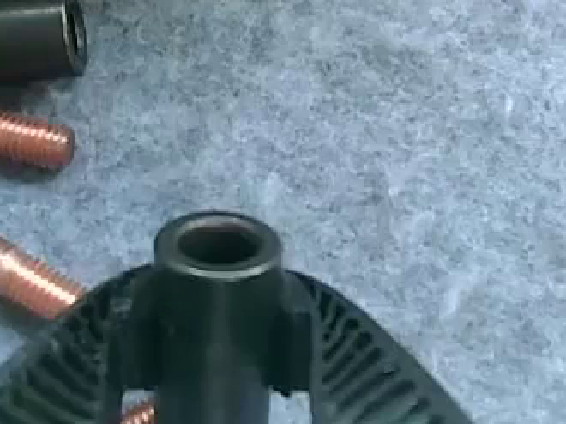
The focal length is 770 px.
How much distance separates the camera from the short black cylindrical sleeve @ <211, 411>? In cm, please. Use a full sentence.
The short black cylindrical sleeve @ <211, 411> is at a depth of 11.9 cm.
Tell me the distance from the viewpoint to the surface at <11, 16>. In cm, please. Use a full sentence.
The range from the camera to the surface at <11, 16> is 15.5 cm.
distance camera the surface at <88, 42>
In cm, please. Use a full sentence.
The distance from the camera to the surface at <88, 42> comes out to 16.8 cm.
